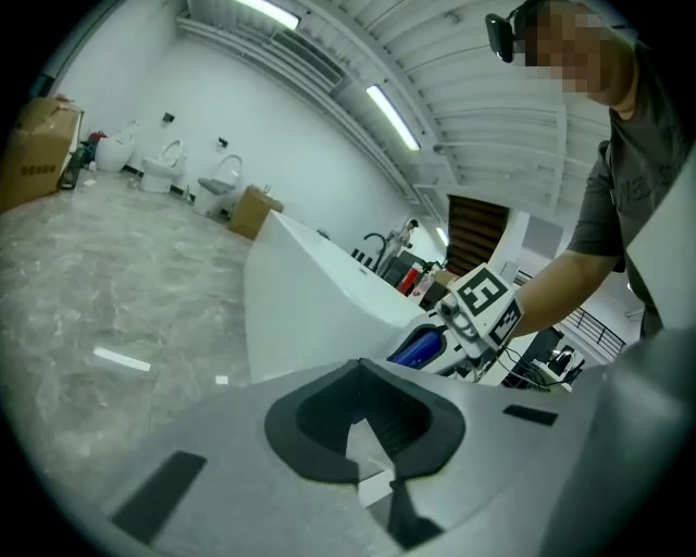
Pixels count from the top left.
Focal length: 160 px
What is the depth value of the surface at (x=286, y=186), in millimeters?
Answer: 2655 millimeters.
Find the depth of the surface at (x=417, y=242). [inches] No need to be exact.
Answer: 193 inches.
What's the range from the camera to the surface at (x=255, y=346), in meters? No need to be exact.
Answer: 0.61 meters.
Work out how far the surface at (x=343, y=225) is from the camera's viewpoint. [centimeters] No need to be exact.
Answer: 362 centimeters.
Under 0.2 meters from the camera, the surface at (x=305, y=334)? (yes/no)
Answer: No.
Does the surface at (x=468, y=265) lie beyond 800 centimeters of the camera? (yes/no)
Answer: No.
